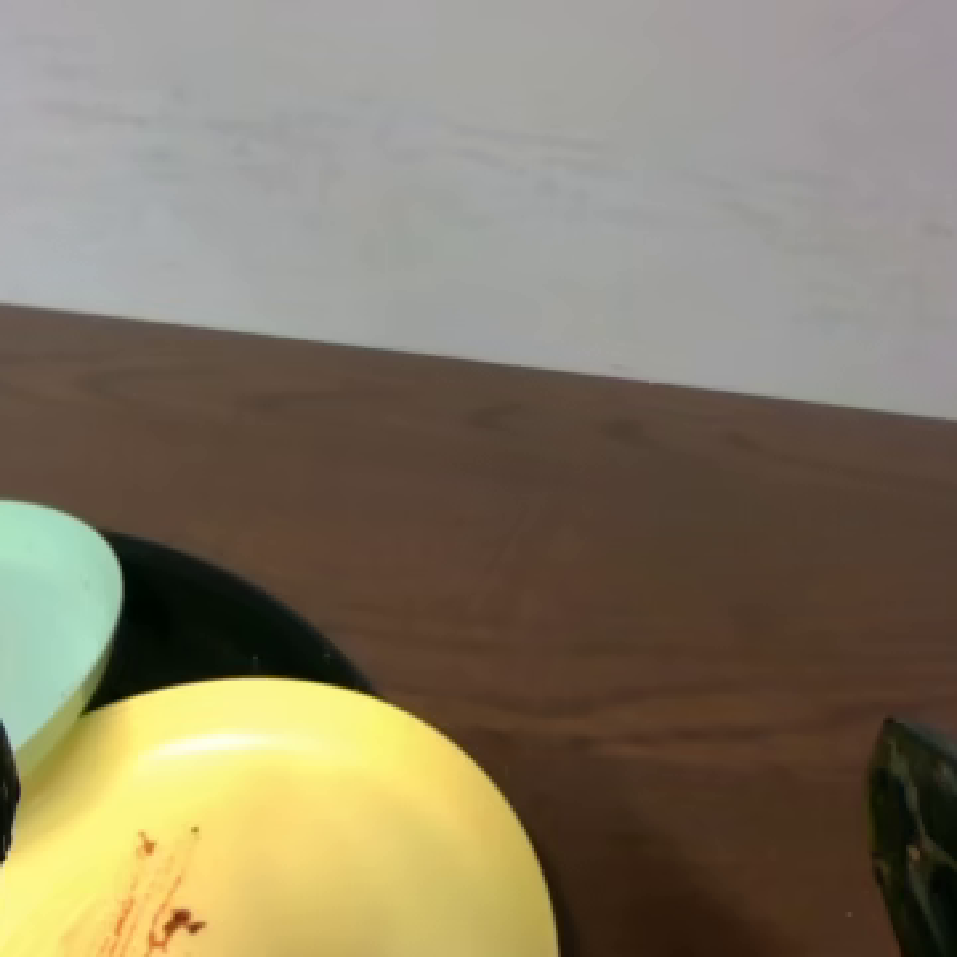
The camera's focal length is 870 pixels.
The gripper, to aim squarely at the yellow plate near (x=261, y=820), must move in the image down.
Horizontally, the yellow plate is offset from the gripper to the left.
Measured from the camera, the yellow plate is 26.0 cm away.
